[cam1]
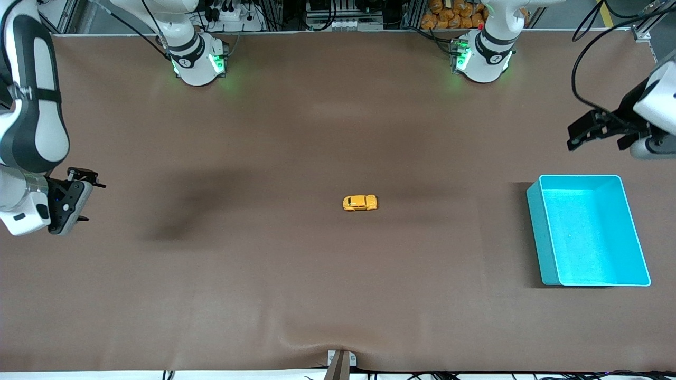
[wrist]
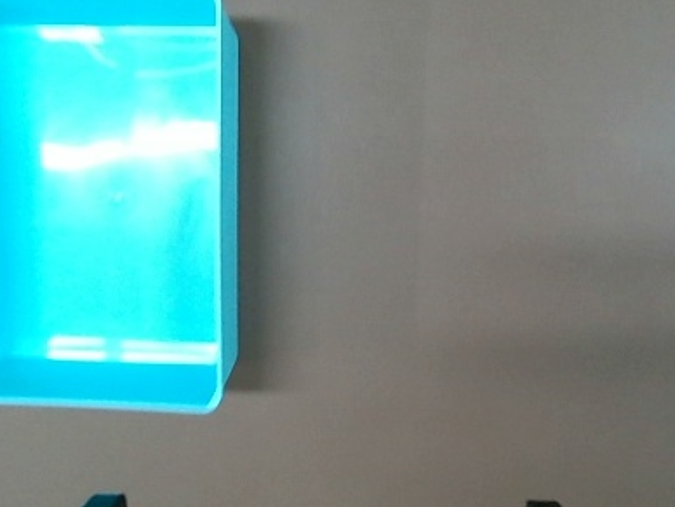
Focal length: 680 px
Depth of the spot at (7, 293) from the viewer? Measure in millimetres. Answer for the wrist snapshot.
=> 636 millimeters.
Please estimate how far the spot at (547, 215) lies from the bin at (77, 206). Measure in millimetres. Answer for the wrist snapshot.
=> 423 millimeters.
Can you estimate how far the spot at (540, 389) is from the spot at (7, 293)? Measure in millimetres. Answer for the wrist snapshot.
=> 500 millimeters.
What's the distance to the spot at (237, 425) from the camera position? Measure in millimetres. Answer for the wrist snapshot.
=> 629 millimeters.
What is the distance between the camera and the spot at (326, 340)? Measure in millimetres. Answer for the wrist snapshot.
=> 616 millimeters.
